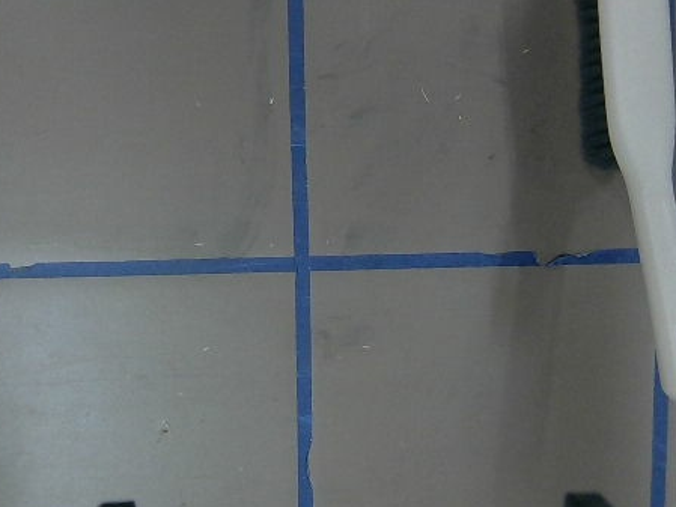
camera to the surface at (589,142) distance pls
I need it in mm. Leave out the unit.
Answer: 462
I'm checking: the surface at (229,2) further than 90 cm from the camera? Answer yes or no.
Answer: No
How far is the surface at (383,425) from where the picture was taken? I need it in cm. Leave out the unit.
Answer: 46.6
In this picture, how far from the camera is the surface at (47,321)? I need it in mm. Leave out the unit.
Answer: 444
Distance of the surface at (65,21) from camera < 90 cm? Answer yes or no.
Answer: Yes
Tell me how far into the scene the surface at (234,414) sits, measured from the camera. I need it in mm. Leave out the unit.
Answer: 458
